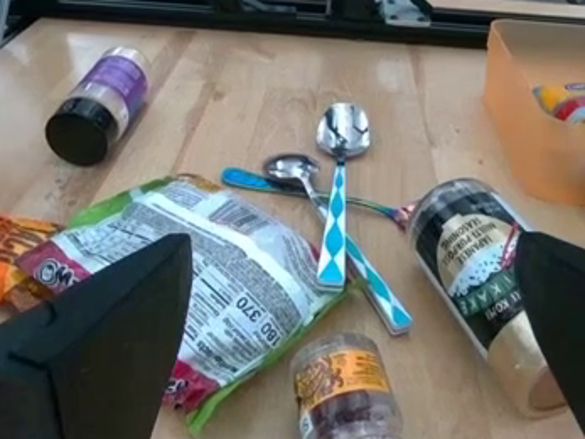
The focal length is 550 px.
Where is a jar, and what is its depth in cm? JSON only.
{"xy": [351, 417], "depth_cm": 20.6}
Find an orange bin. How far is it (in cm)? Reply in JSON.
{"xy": [575, 162], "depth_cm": 35.8}
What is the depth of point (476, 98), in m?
0.505
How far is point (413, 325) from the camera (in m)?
0.289
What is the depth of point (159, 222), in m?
0.290
